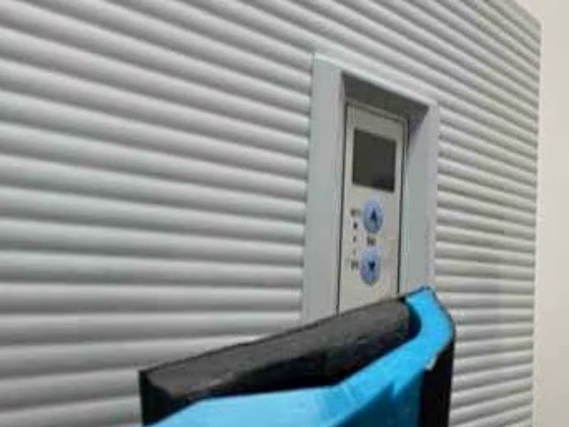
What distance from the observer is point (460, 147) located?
1.048ft

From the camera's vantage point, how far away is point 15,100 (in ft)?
0.575

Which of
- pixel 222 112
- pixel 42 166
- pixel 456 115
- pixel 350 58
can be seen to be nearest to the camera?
pixel 42 166

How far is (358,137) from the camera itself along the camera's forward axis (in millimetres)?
267

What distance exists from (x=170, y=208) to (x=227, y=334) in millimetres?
42

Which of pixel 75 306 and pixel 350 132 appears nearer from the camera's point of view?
pixel 75 306

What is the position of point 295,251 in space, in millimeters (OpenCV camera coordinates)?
(3, 12, 239)

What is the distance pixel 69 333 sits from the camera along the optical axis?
18.3 centimetres

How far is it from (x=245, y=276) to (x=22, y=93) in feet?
0.270

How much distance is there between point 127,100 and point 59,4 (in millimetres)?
28

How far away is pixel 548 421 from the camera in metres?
0.899

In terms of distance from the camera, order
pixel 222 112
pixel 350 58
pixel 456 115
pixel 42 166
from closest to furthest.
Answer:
pixel 42 166
pixel 222 112
pixel 350 58
pixel 456 115

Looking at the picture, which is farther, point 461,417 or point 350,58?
point 461,417

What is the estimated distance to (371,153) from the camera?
273mm

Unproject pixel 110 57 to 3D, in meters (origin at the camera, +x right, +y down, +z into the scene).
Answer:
(-0.044, -0.040, 0.192)

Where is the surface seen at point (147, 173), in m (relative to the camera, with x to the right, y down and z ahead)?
(-0.036, -0.011, 0.199)

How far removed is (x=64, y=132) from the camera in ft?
0.601

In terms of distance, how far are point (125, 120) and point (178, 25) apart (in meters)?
0.032

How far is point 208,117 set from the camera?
214mm

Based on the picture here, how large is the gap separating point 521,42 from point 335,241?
17.9 centimetres

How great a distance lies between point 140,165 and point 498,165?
0.204 meters

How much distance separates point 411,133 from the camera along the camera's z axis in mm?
292

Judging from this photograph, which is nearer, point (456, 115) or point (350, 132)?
point (350, 132)
